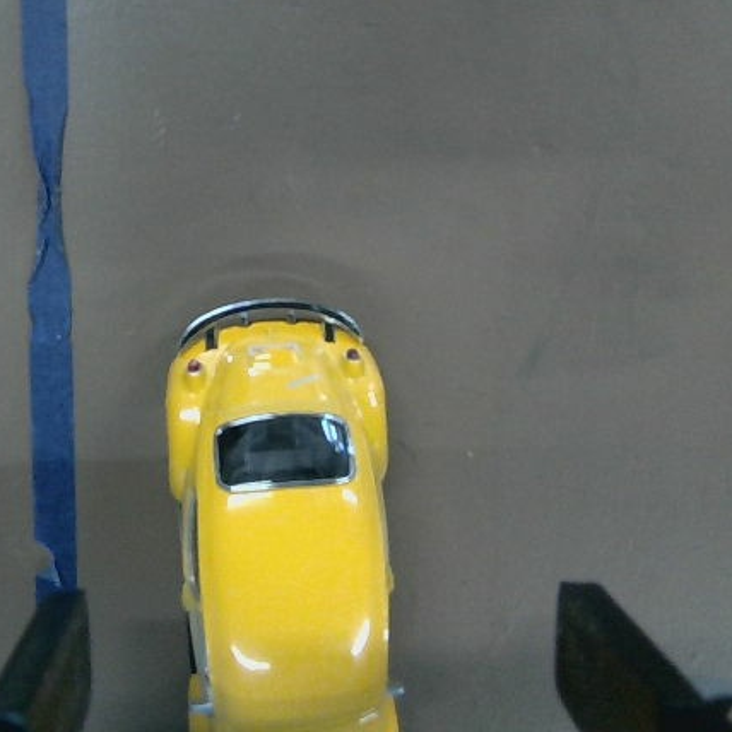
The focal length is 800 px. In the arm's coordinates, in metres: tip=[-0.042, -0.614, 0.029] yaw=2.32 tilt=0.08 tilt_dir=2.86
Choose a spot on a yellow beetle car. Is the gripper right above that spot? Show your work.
Yellow beetle car: pixel (286, 561)
Where the gripper would land: (316, 608)
Error right in the picture: about -0.007 m
Error up in the picture: about 0.013 m
Picture right, in the arm's axes = (cos(yaw), sin(yaw)) = (cos(2.32), sin(2.32)) = (-0.681, 0.732)
Picture up, in the arm's axes = (-sin(yaw), cos(yaw)) = (-0.732, -0.681)
Move = error right * picture right + error up * picture up = -0.007 * (-0.681, 0.732) + 0.013 * (-0.732, -0.681) = (-0.005, -0.014) m
Goal = tip + move = (-0.042, -0.614) + (-0.005, -0.014) = (-0.047, -0.628) m
Length of the move = sqrt((-0.005)^2 + (-0.014)^2) = 0.015 m
Lined up (within 0.02 m)? 0.015 < 0.02, so yes
